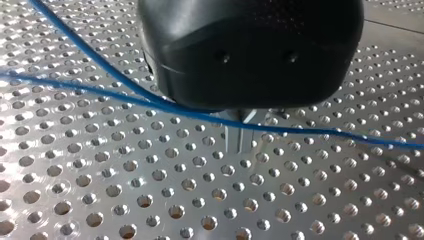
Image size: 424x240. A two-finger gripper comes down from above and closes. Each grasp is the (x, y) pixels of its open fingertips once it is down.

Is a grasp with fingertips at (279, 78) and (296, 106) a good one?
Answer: No

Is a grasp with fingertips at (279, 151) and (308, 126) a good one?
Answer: No

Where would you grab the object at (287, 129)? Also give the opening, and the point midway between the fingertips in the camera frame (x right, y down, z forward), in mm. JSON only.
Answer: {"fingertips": [[287, 125], [309, 150]], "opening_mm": 26, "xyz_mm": [60, 6, 222]}

